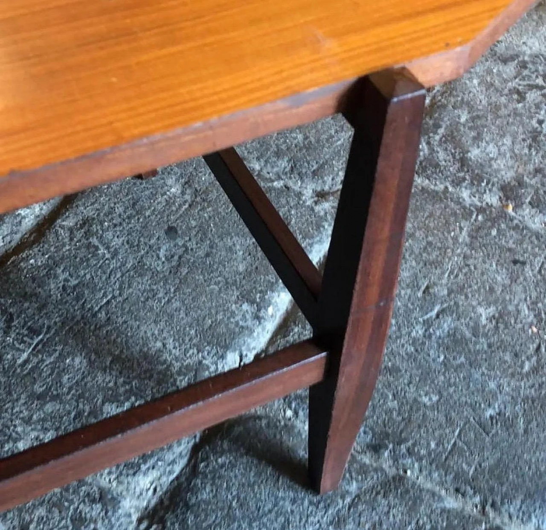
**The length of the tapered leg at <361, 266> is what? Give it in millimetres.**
around 380 mm

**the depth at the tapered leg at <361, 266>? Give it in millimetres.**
The camera is 913 mm from the tapered leg at <361, 266>.

